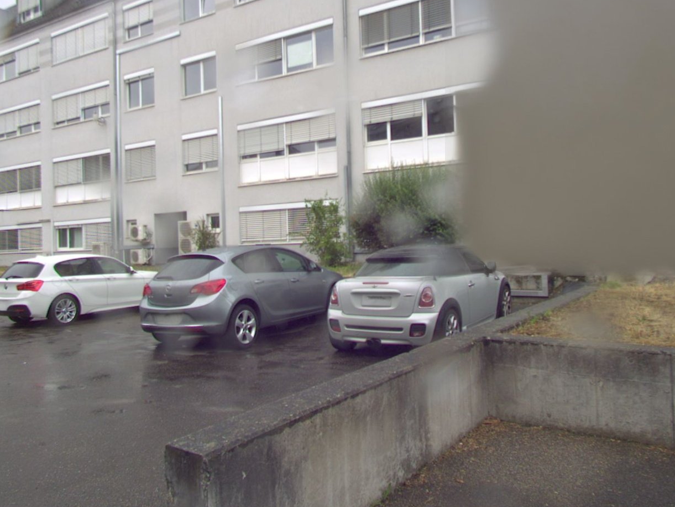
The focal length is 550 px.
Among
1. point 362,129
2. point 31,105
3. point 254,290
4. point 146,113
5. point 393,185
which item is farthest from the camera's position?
point 31,105

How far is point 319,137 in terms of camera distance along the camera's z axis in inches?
750

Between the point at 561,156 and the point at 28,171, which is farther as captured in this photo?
the point at 28,171

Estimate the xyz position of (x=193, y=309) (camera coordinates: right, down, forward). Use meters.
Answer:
(-2.02, 0.76, 7.59)

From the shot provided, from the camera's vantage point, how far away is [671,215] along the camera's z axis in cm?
1445

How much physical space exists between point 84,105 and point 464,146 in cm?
1800

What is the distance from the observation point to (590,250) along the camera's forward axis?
1424 centimetres

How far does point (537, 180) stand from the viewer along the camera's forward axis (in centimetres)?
1584

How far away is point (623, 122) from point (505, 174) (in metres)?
3.12

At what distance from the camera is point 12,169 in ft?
90.4

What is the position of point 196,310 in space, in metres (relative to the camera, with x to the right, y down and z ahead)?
(-1.96, 0.77, 7.53)

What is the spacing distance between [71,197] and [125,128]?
4.90m

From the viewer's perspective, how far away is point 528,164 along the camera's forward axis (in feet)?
52.3

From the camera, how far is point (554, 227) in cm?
1572

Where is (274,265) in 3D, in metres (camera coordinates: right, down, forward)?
(-1.04, 0.19, 8.94)

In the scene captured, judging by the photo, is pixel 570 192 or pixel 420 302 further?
pixel 570 192

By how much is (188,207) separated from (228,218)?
2.12 meters

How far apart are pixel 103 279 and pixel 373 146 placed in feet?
32.3

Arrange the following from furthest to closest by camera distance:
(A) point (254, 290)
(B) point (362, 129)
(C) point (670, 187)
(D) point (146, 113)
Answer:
(D) point (146, 113)
(B) point (362, 129)
(C) point (670, 187)
(A) point (254, 290)

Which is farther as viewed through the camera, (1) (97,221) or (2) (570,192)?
(1) (97,221)

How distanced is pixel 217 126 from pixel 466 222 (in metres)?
12.4

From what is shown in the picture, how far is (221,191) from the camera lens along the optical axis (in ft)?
69.2

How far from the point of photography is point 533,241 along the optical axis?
1595 cm
